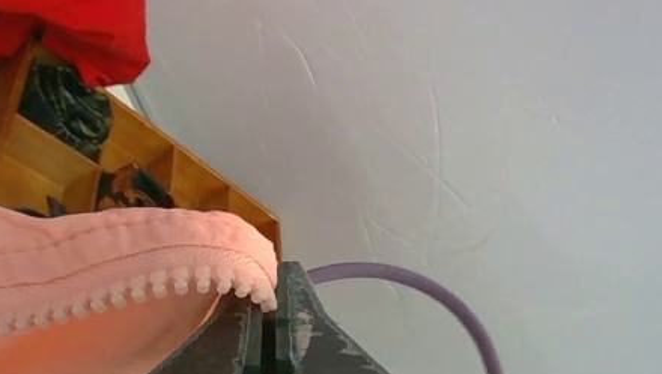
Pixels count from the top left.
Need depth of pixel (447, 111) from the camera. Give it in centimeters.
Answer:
Around 67.7 cm
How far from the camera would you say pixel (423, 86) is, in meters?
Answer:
Around 0.678 m
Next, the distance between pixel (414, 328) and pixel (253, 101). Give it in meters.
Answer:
Around 0.316 m
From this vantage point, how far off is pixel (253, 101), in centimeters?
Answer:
Around 74.2 cm
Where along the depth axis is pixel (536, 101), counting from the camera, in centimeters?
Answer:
Around 64.8 cm
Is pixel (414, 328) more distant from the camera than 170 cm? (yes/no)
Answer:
No
